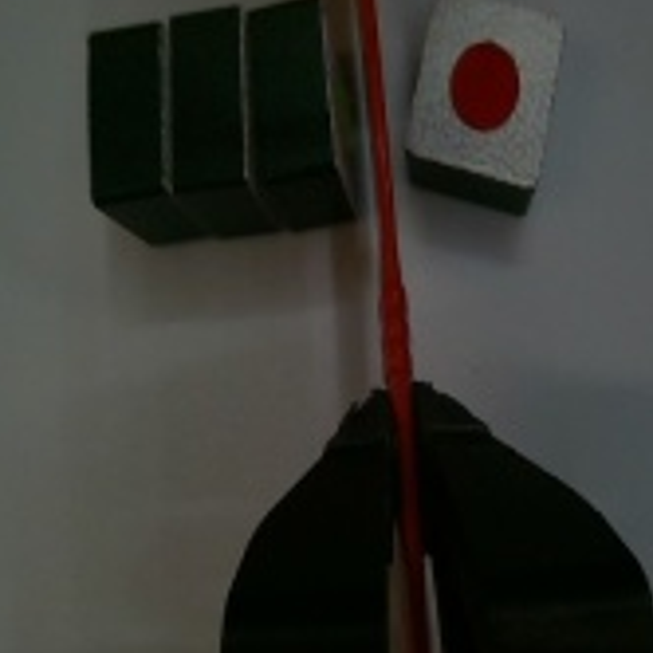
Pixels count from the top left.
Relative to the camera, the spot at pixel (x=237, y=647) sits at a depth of 7.1 cm.
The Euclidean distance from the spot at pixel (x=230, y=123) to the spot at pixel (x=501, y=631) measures 10.4 cm.
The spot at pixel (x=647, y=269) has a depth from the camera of 15.7 cm.
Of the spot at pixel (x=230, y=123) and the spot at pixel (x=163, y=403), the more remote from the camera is the spot at pixel (x=163, y=403).
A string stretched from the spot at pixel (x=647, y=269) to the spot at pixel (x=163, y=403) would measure 13.6 cm.
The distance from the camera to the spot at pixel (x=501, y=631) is 6.9 cm.
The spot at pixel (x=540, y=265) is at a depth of 16.2 cm.
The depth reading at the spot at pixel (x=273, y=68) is 14.4 cm.
